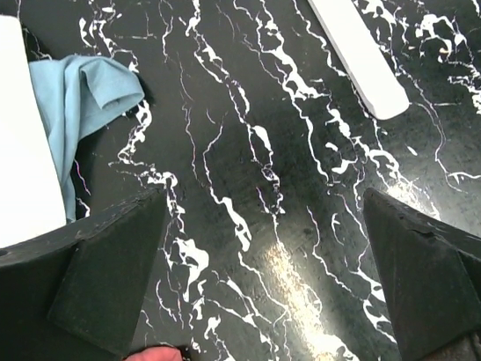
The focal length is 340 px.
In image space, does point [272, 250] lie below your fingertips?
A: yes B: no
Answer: A
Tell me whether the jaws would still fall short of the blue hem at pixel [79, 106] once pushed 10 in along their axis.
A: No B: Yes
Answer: A
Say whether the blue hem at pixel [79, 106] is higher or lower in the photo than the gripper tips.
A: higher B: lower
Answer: A
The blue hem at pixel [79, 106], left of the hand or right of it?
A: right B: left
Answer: B
